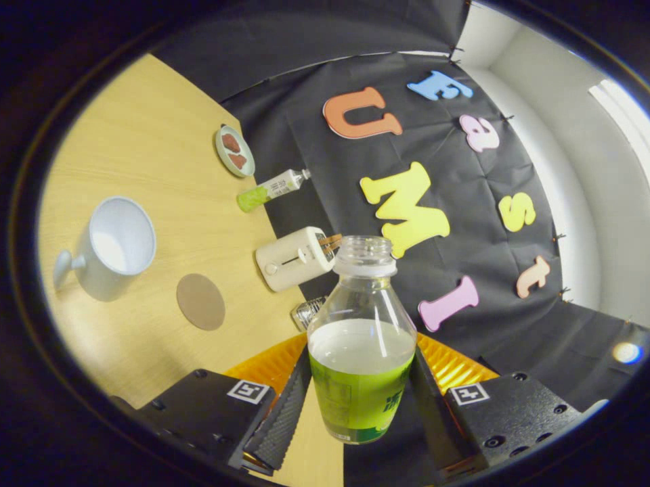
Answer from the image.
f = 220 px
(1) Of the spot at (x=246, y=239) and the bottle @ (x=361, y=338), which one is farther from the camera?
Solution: My answer is the spot at (x=246, y=239).
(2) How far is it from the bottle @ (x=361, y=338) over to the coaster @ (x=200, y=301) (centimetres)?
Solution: approx 33.7 cm
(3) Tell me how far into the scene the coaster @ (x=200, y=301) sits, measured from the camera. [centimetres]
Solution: Looks like 32.4 cm.
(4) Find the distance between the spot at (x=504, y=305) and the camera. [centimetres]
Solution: Somewhere near 73.8 cm.
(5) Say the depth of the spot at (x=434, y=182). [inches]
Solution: Somewhere near 29.7 in.
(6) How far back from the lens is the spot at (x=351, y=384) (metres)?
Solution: Depth: 0.088 m.
